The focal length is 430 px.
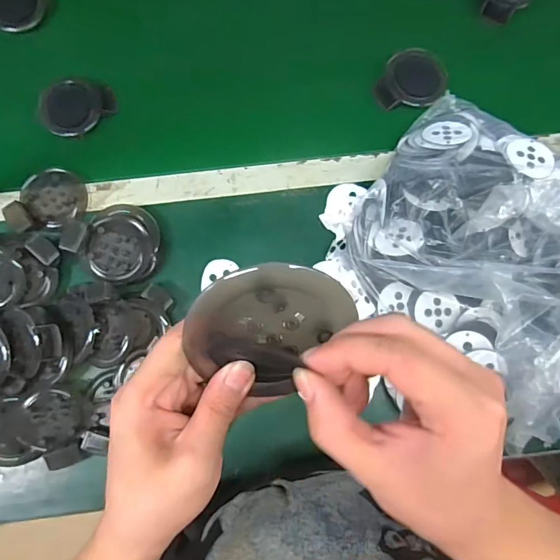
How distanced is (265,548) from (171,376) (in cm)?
15.7

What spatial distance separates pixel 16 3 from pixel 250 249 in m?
0.514

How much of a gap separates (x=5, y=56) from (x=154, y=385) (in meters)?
0.934

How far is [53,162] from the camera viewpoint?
3.151 ft

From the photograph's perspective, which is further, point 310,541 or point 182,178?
point 182,178

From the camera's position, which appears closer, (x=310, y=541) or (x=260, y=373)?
(x=260, y=373)

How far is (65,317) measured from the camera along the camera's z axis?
567 mm

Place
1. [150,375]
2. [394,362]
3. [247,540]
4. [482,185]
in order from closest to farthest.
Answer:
[394,362] → [150,375] → [247,540] → [482,185]

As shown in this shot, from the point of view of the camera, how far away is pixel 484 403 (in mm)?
157

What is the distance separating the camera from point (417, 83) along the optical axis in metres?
0.609

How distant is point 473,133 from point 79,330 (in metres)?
0.568

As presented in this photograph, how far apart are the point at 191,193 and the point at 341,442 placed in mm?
490

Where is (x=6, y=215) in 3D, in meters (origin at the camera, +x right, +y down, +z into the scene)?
(-0.362, -0.085, 0.589)

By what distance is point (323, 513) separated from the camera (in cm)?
30.5

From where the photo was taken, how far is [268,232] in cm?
60.2

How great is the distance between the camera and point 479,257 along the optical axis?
498 mm

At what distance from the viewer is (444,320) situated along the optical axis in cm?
52.5

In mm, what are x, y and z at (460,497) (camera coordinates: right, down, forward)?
(75, 90, 171)

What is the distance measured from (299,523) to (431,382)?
0.195 metres

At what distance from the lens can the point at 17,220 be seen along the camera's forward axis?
0.590 metres

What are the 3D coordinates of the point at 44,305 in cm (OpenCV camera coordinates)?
(-30.4, 3.3, 56.9)

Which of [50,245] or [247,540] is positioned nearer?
[247,540]

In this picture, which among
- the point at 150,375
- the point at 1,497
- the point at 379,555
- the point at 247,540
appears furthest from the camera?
the point at 1,497
